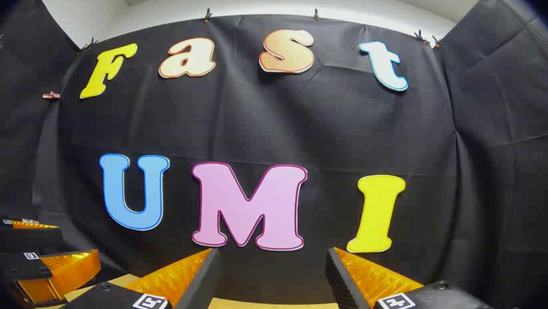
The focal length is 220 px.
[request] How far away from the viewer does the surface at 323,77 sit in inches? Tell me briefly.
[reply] Somewhere near 27 inches.
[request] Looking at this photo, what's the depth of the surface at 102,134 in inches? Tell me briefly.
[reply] Approximately 25 inches.
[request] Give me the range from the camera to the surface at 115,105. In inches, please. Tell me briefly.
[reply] I'd say 26 inches.
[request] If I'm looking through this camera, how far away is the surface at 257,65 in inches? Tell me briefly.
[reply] Depth: 27 inches.
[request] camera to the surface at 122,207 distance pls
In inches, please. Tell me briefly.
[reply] It's roughly 24 inches from the lens.
